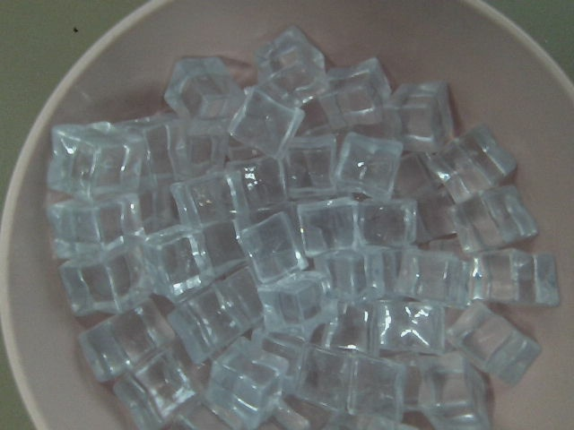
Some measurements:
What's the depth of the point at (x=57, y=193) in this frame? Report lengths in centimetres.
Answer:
In camera coordinates, the point at (x=57, y=193) has a depth of 16.8 cm.
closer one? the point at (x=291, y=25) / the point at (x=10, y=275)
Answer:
Weighing the point at (x=291, y=25) against the point at (x=10, y=275) for camera distance, the nearer is the point at (x=10, y=275).
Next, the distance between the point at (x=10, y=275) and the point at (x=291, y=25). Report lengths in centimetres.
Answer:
Measured in 3D, the distance from the point at (x=10, y=275) to the point at (x=291, y=25) is 15.4 cm.
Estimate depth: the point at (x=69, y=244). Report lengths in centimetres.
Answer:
The camera sees the point at (x=69, y=244) at a depth of 17.4 cm.
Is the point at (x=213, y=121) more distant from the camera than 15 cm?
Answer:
yes
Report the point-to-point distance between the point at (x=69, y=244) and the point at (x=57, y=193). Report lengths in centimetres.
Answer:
The point at (x=69, y=244) and the point at (x=57, y=193) sit about 2.2 cm from each other.
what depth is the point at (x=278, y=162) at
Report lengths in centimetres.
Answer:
From the viewpoint of this photo, the point at (x=278, y=162) is 19.4 cm away.
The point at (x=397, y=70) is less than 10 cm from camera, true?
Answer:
no
